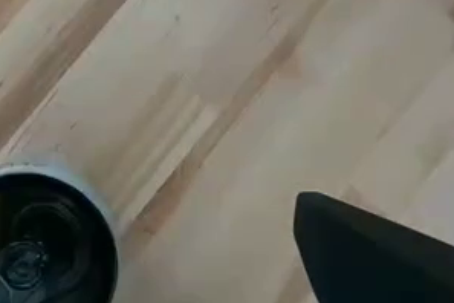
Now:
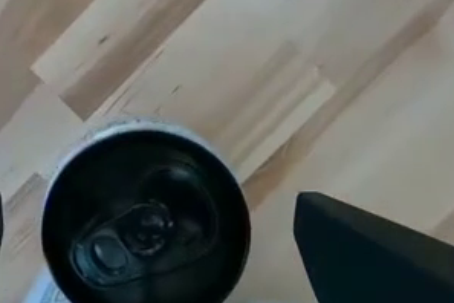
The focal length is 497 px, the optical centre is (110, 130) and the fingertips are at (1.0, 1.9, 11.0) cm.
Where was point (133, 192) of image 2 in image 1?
[11, 231]
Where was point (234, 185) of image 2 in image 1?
[100, 217]
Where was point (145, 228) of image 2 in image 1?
[22, 264]
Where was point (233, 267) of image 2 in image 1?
[104, 292]
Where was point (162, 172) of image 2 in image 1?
[35, 210]
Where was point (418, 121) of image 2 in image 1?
[291, 134]
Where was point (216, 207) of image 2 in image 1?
[87, 238]
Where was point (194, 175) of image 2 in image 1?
[66, 211]
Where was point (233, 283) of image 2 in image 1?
out of view
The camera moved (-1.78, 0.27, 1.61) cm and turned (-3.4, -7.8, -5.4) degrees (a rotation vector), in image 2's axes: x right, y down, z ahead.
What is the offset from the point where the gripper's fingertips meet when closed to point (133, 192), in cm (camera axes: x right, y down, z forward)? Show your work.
In image 1: (11, 231)
Lens distortion: small
Corrected for the turn = (11, 231) rotated by (3.4, 7.8, 5.4) degrees = (73, 193)
Shift in x = 73 - 133 = -60 px
Pixels from centre = 73 - 110 = -37 px
Depth = (focal length * move right - pixels from centre * move ahead) / shift = (497 * (-1.78) - (-37) * 1.61) / (-60) = (-884.66 - (-59.57)) / (-60) = -825.09 / (-60) = 13.8 cm
Right of the camera = (x - centre x) * depth / focal length = (133 - 110) * 13.8 / 497 = 0.6 cm
Down from the camera = (y - centre y) * depth / focal length = (192 - 130) * 13.8 / 497 = 1.7 cm
From the fingertips = (right, down, depth) - fingertips = (0.6, 1.7, 13.8) - (1.0, 1.9, 11.0) = (-0.4, -0.2, 2.8) cm
Is that point where the fingertips would close? no
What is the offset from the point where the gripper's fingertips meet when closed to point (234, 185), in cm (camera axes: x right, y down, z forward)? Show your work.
In image 1: (100, 217)
Lens distortion: small
Corrected for the turn = (100, 217) rotated by (3.4, 7.8, 5.4) degrees = (161, 189)
Shift in x = 161 - 234 = -73 px
Pixels from centre = 161 - 110 = 51 px
Depth = (focal length * move right - pixels from centre * move ahead) / shift = (497 * (-1.78) - 51 * 1.61) / (-73) = (-884.66 - 82.11) / (-73) = -966.77 / (-73) = 13.2 cm
Right of the camera = (x - centre x) * depth / focal length = (234 - 110) * 13.2 / 497 = 3.3 cm
Down from the camera = (y - centre y) * depth / focal length = (185 - 130) * 13.2 / 497 = 1.5 cm
From the fingertips = (right, down, depth) - fingertips = (3.3, 1.5, 13.2) - (1.0, 1.9, 11.0) = (2.3, -0.4, 2.2) cm
Is that point where the fingertips would close? no
